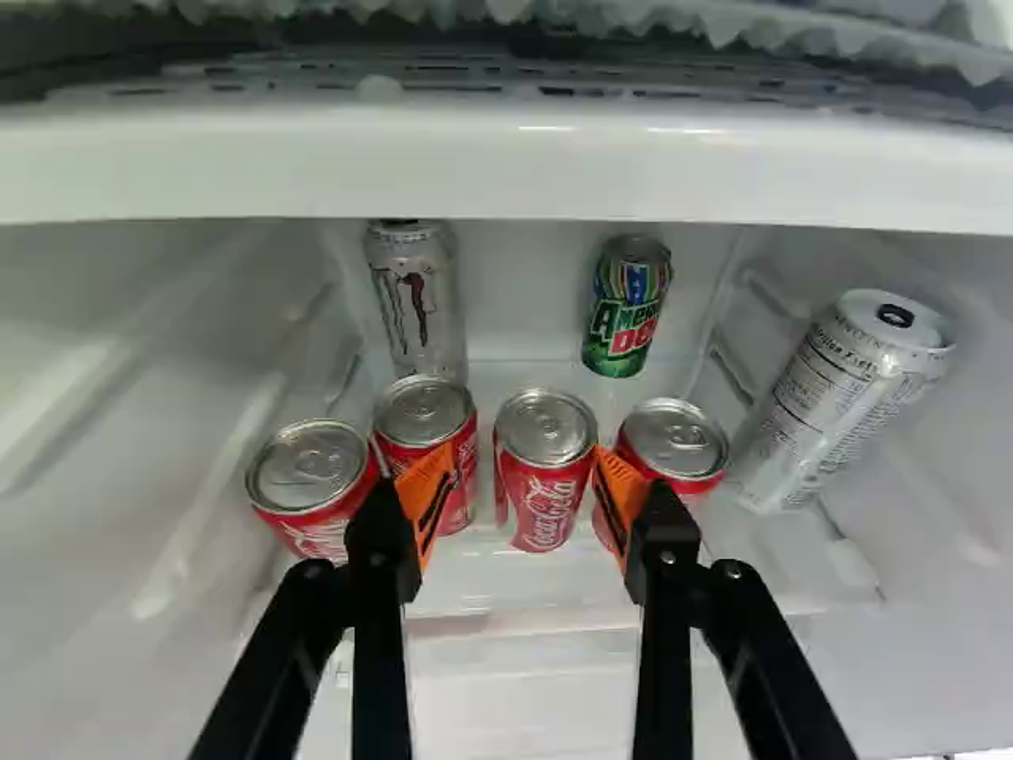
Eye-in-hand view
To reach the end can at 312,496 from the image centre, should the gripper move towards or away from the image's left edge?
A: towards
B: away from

A

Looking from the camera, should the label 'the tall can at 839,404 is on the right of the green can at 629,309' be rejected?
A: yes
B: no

B

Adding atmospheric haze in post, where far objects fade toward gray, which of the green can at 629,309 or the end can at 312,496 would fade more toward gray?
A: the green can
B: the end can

A

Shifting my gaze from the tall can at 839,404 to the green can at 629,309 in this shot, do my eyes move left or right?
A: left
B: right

A

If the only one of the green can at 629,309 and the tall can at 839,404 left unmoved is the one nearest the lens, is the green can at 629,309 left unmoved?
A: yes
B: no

B

